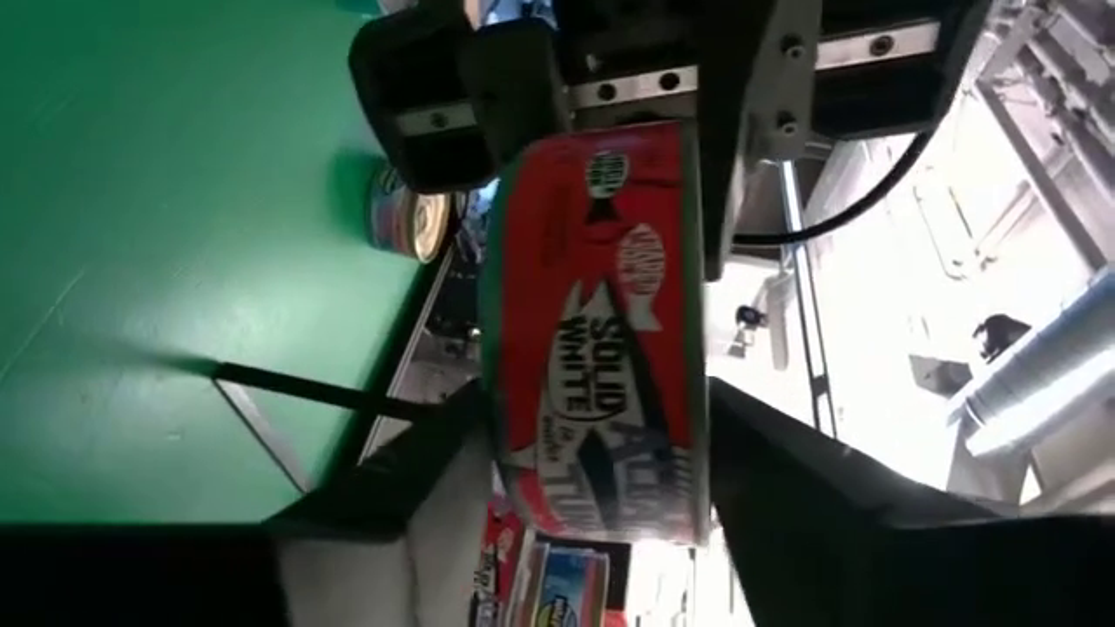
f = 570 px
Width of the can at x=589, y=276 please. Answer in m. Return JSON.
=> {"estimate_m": 0.035}
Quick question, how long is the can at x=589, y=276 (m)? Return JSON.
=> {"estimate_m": 0.073}
